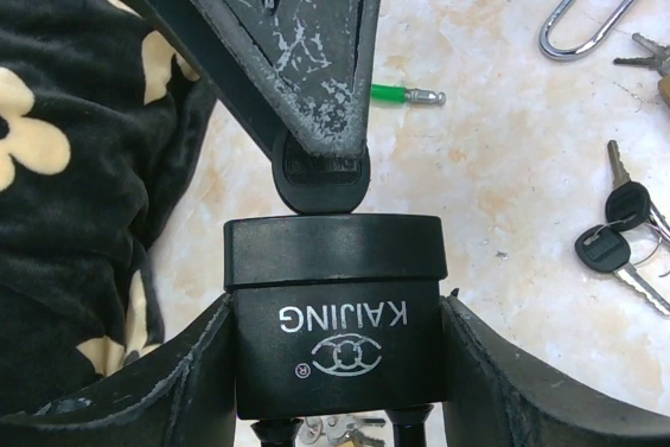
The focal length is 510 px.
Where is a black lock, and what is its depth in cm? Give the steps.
Position in the image: (333, 276)
Edge pixels: (235, 320), (437, 305)
Size in pixels = √((437 − 235)² + (320 − 305)²) = 203 px
Real size ≈ 4.9 cm
Depth = focal length × real size / size in pixels = 510 × 4.9 / 203 = 12.3 cm
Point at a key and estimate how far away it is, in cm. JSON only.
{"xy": [603, 249], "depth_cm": 29.5}
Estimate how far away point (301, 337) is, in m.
0.12
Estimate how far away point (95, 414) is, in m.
0.07
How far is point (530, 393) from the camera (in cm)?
7.7
